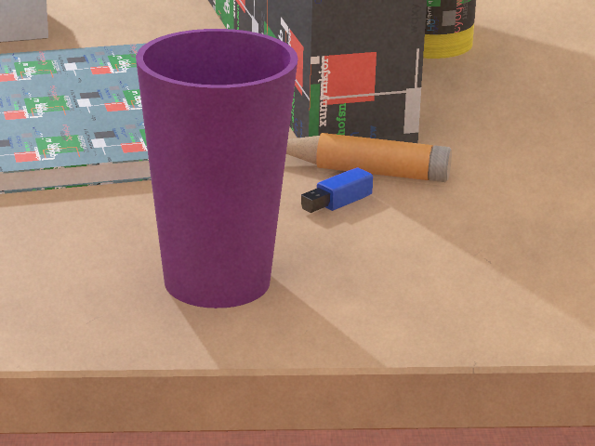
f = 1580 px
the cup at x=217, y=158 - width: 6 cm
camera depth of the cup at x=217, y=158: 63 cm
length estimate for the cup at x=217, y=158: 12 cm
